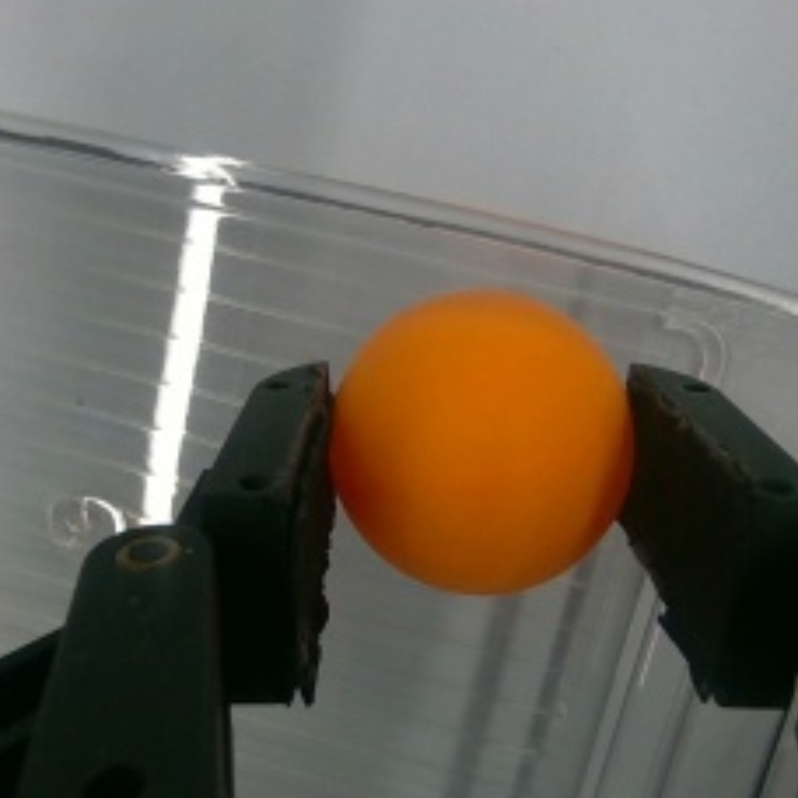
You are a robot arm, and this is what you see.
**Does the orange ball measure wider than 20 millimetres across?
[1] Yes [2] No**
[1]

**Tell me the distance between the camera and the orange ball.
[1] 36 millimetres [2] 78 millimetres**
[2]

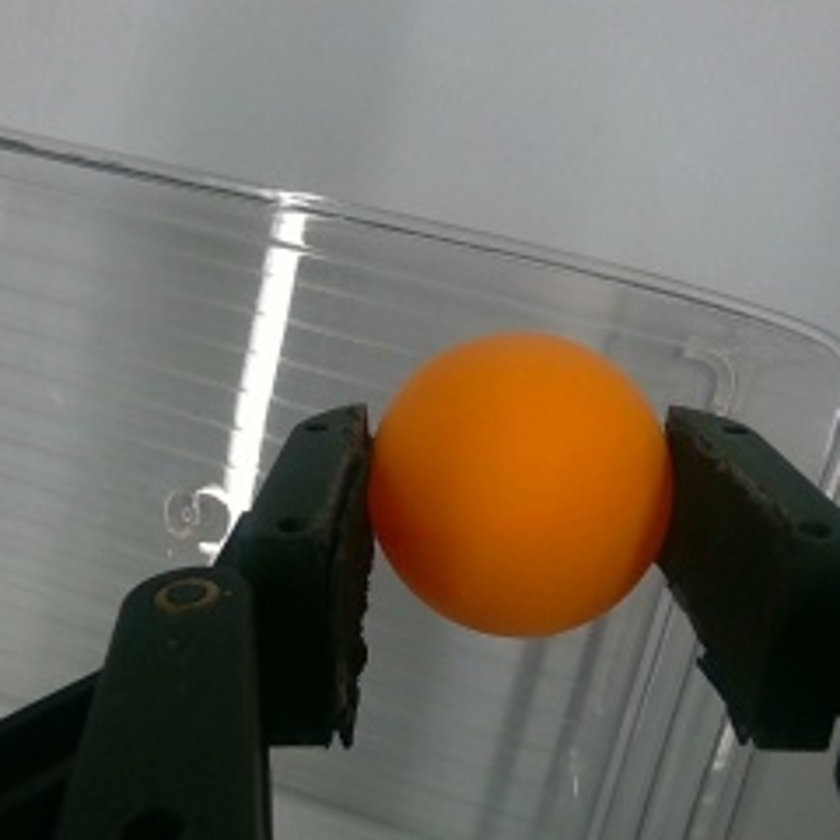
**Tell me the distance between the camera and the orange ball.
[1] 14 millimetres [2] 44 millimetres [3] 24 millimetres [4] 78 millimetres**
[4]

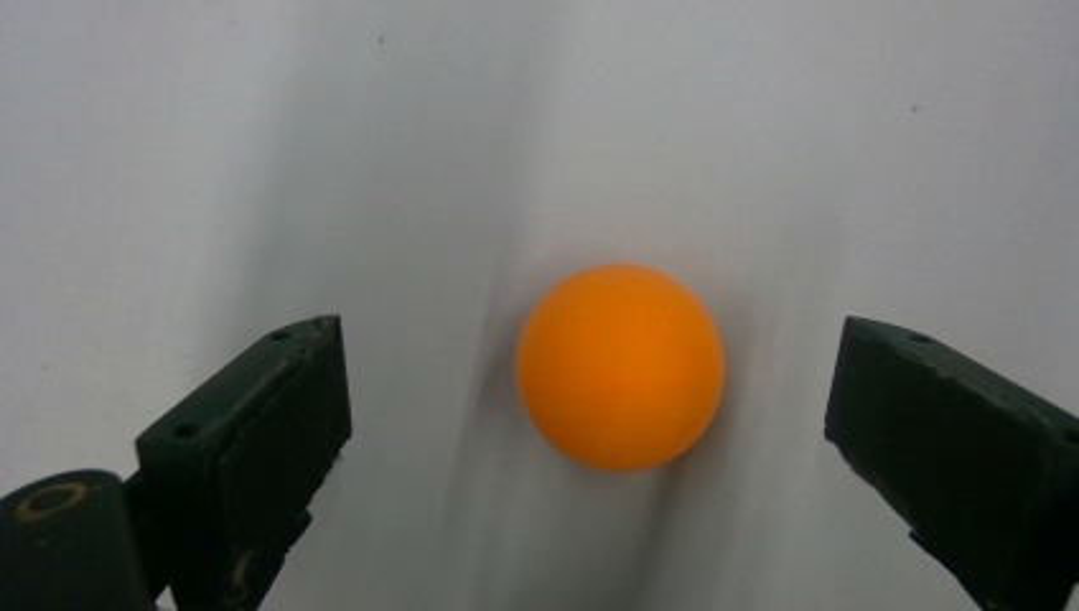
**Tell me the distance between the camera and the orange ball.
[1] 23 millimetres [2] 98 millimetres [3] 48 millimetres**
[2]

